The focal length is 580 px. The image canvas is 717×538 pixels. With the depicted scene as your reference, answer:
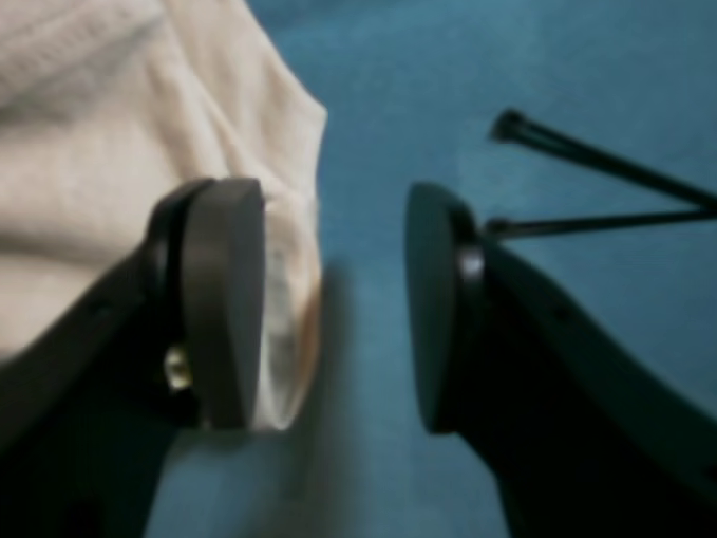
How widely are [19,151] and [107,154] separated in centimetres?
2.2

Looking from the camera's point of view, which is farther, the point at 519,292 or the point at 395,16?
the point at 395,16

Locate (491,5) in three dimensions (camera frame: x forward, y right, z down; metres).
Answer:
(0.136, 0.031, -0.062)

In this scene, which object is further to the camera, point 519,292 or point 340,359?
point 340,359

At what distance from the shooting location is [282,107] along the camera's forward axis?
127 mm

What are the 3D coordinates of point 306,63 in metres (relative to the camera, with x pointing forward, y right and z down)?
(0.134, -0.012, -0.048)

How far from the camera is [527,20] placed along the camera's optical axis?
137 millimetres

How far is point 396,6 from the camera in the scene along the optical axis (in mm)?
134

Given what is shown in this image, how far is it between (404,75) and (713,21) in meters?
0.076

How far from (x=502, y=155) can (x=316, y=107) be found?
0.046 metres

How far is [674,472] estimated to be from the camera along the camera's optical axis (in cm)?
5.5

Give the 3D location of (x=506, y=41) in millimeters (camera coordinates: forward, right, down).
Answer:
(138, 35, -54)

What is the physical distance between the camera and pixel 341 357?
0.145 metres

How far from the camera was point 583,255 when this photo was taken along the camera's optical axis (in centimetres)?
14.8

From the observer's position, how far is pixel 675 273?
0.495ft

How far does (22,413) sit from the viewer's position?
0.061 metres

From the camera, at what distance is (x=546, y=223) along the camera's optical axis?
0.145m

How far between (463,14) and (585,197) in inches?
2.10

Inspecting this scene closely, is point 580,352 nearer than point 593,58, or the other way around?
point 580,352

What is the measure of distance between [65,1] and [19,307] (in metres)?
0.069
